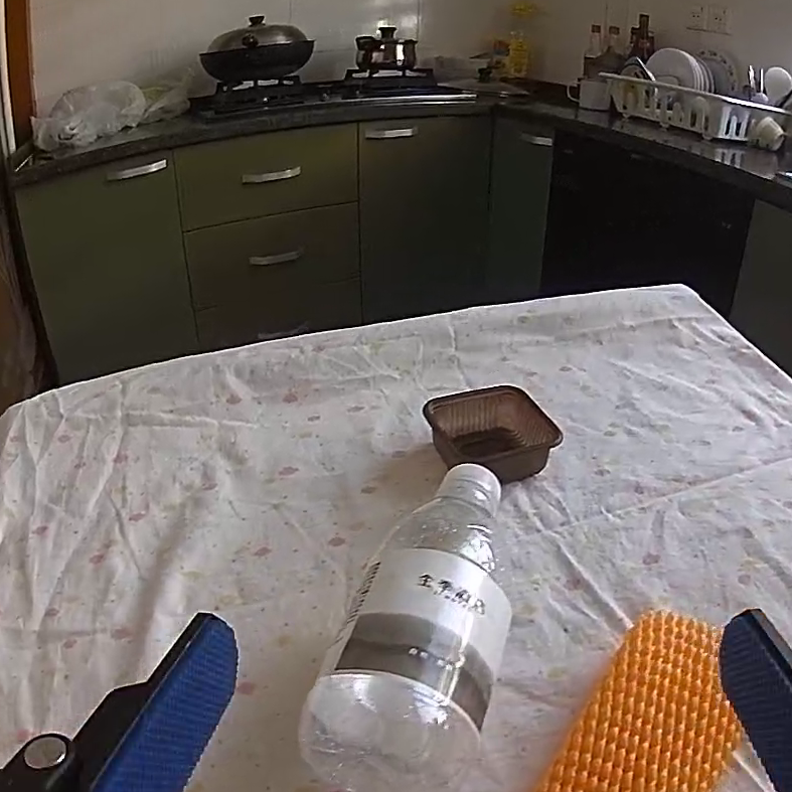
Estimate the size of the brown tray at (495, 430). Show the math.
Actual size ~ 7.3 cm
Edges: (436, 449), (554, 423)
Apparent size = sqrt((554 - 436)**2 + (449 - 423)**2) = 121 px
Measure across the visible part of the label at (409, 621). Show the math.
Actual size ~ 6.0 cm
Edges: (354, 603), (502, 653)
Apparent size = sqrt((502 - 354)**2 + (653 - 603)**2) = 156 px
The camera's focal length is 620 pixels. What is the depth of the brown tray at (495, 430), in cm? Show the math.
Distance = focal length * actual size / apparent size = 620 * 7.3 / 121 = 37.4 cm
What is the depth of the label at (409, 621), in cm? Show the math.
Distance = focal length * actual size / apparent size = 620 * 6.0 / 156 = 23.8 cm
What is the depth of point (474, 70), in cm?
166.7
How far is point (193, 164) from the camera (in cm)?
123.4
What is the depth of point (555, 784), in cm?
20.1
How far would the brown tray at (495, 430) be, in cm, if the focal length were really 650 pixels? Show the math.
Distance = focal length * actual size / apparent size = 650 * 7.3 / 121 = 39.2 cm
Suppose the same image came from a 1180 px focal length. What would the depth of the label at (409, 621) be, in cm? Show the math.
Distance = focal length * actual size / apparent size = 1180 * 6.0 / 156 = 45.4 cm
